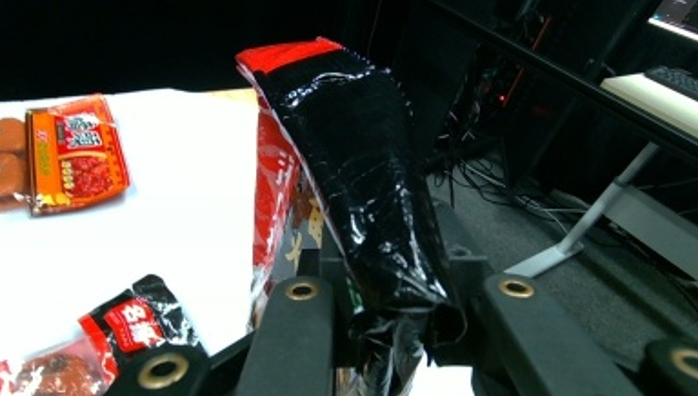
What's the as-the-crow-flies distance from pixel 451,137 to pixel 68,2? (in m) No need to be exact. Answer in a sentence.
Pixel 451,137 and pixel 68,2 sit about 1.5 metres from each other.
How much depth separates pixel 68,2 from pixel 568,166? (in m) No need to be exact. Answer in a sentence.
The range offset of pixel 568,166 beyond pixel 68,2 is 0.8 metres.
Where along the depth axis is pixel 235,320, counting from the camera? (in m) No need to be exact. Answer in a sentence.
Pixel 235,320 appears at a camera distance of 0.3 metres.
